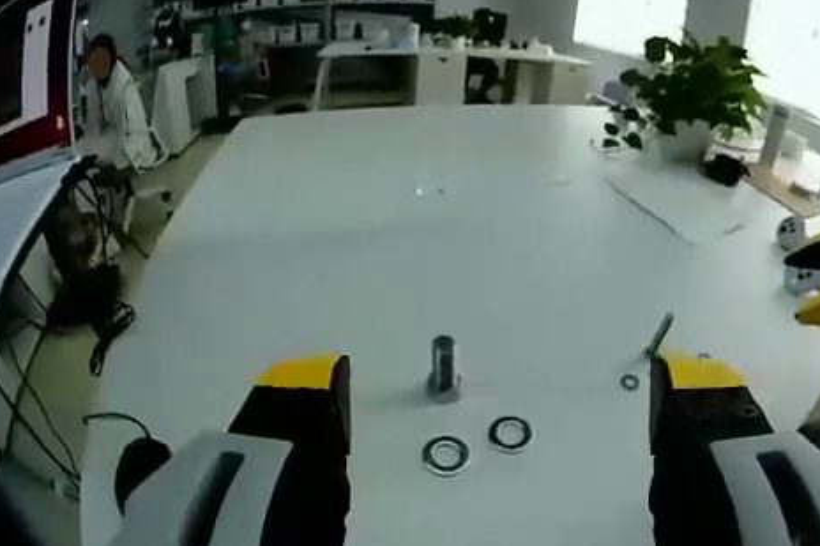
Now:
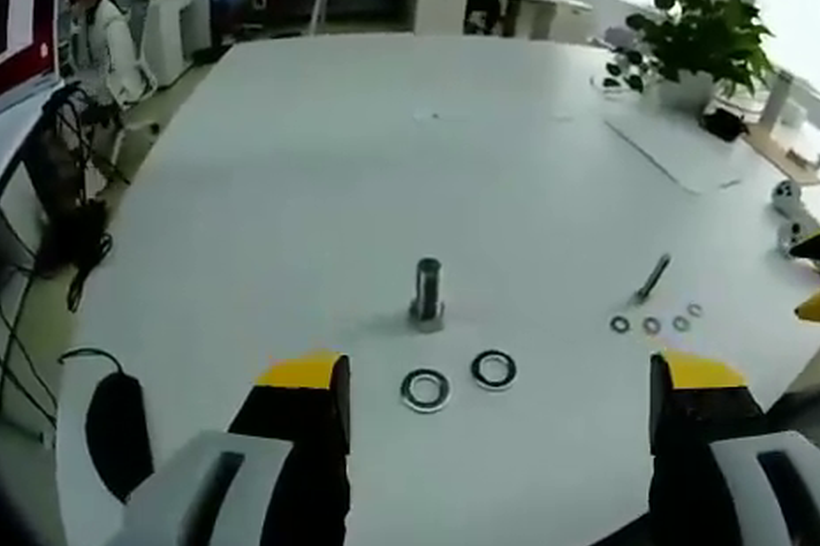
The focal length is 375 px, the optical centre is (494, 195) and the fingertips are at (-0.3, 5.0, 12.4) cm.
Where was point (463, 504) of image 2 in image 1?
out of view
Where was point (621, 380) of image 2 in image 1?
[632, 434]
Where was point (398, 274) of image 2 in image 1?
[414, 349]
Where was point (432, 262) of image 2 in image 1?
[446, 339]
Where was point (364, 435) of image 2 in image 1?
[388, 496]
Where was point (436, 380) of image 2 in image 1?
[456, 446]
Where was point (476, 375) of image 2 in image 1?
[493, 439]
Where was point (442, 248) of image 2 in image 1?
[454, 322]
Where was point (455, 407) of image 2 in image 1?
[474, 469]
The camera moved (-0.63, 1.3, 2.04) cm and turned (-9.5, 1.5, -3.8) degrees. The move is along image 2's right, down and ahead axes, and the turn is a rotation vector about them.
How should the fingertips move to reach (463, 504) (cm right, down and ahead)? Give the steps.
Match in image 1: out of view, so can't triangulate
Estimated depth ≈ 17.9 cm
Right of the camera ≈ -2.0 cm
Down from the camera ≈ 19.8 cm
Offset = (right, down, depth) - fingertips = (-2.0, 19.8, 17.9) - (-0.3, 5.0, 12.4) = (-1.7, 14.8, 5.5) cm
Would closing now pinch that exact spot? no
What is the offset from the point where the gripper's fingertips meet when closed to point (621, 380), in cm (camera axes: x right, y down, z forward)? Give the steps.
Match in image 1: (632, 434)
Lens distortion: too large to triangulate
Estimated depth ≈ 27.3 cm
Right of the camera ≈ 10.6 cm
Down from the camera ≈ 15.5 cm
Offset = (right, down, depth) - fingertips = (10.6, 15.5, 27.3) - (-0.3, 5.0, 12.4) = (10.9, 10.5, 14.9) cm
Would closing now pinch that exact spot? no
